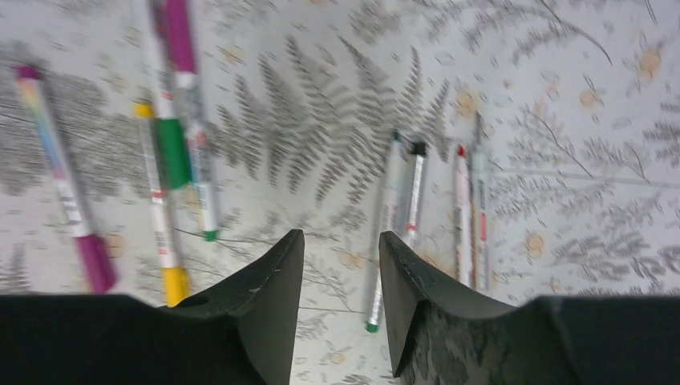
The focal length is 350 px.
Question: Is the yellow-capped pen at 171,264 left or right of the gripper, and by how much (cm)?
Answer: 10.7 centimetres to the left.

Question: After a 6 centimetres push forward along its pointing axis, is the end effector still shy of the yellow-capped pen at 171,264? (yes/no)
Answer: No.

